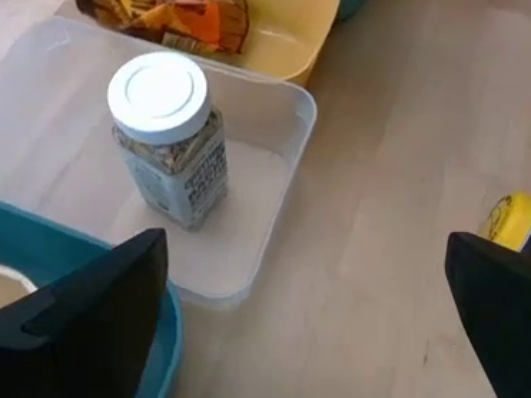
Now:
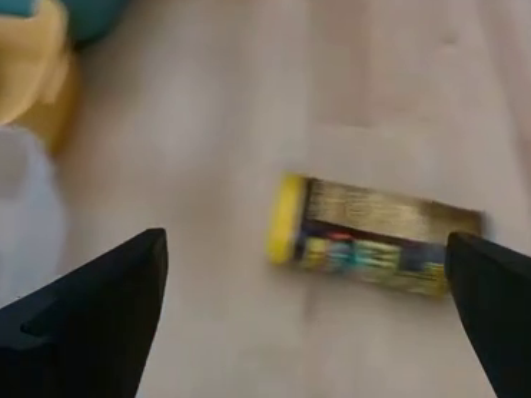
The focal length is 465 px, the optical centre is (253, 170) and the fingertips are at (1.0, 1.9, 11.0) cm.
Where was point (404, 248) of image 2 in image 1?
out of view
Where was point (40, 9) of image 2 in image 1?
out of view
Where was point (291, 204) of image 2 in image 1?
[523, 219]
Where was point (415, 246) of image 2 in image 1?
out of view
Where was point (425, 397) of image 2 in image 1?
out of view
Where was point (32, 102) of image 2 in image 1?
[308, 65]
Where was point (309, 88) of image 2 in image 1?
out of view
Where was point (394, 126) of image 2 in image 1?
out of view
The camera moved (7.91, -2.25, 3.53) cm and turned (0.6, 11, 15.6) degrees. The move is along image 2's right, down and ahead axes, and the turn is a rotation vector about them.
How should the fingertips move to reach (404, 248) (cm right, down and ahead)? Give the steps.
Same point in image 1: out of view, so can't triangulate
Depth ≈ 22.8 cm
Right of the camera = (x - centre x) × depth / focal length = (404 - 253) × 22.8 / 465 = 7.4 cm
Down from the camera = (y - centre y) × depth / focal length = (248 - 170) × 22.8 / 465 = 3.8 cm
Offset = (right, down, depth) - fingertips = (7.4, 3.8, 22.8) - (1.0, 1.9, 11.0) = (6.4, 1.9, 11.8) cm
Would the fingertips close on that exact spot? no
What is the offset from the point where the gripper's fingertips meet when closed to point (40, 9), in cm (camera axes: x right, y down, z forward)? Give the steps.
Same point in image 1: out of view, so can't triangulate
Depth ≈ 29.0 cm
Right of the camera ≈ -13.4 cm
Down from the camera ≈ -10.2 cm
Offset = (right, down, depth) - fingertips = (-13.4, -10.2, 29.0) - (1.0, 1.9, 11.0) = (-14.4, -12.1, 18.0) cm
Would the fingertips close on that exact spot? no
